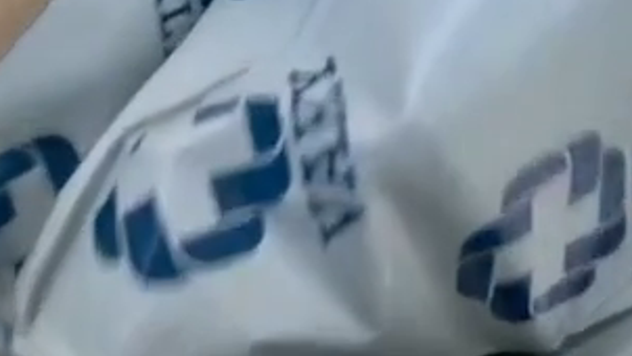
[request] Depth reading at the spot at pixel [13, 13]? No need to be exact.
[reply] 9 cm
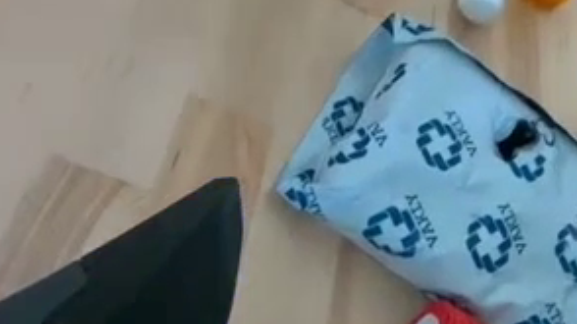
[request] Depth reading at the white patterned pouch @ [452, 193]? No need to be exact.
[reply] 30 cm
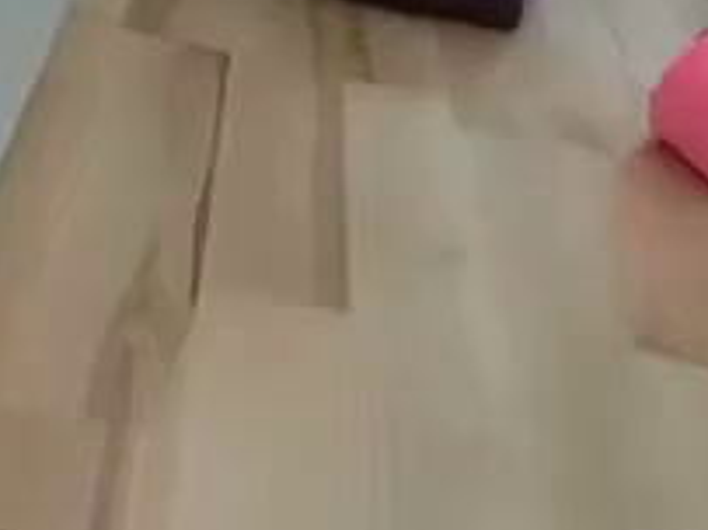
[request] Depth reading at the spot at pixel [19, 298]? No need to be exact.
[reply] 28 cm
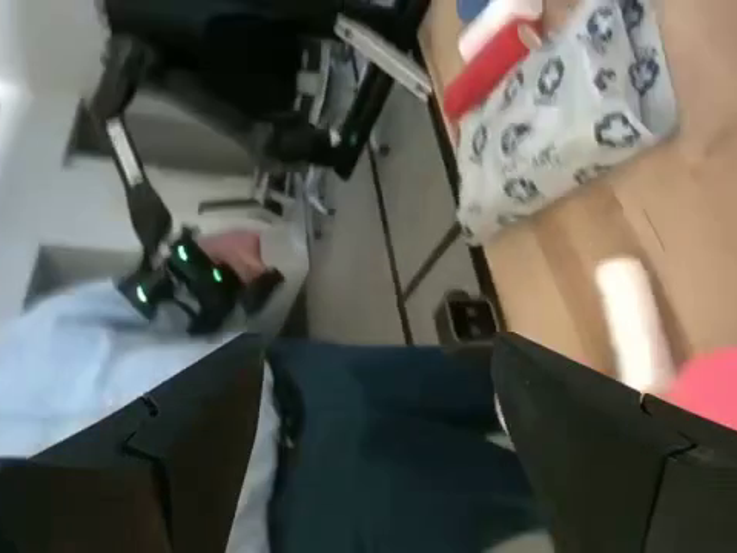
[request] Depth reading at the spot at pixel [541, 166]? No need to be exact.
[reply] 35 cm
